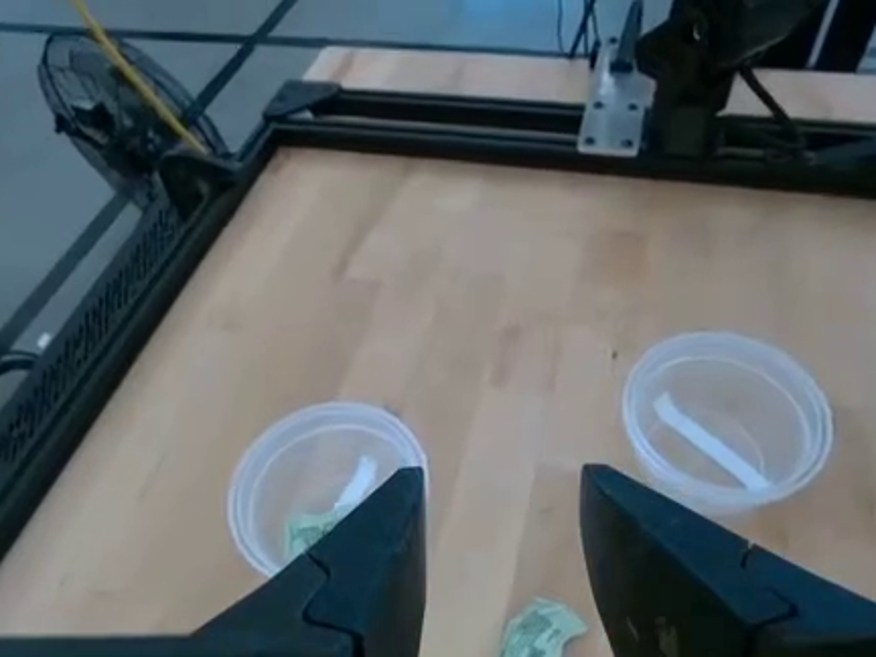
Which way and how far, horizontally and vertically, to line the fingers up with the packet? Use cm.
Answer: 3.8cm right, then 19.2cm down.
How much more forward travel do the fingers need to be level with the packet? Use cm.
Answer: 16.9cm.
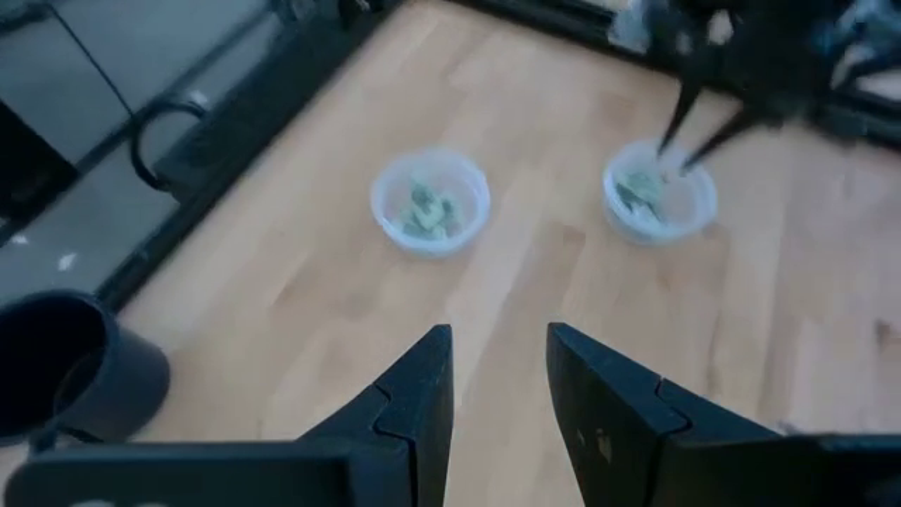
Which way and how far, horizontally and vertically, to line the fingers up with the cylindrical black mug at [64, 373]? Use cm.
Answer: 31.9cm left, then 15.2cm down.
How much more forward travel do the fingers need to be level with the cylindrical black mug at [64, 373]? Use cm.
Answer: 20.5cm.
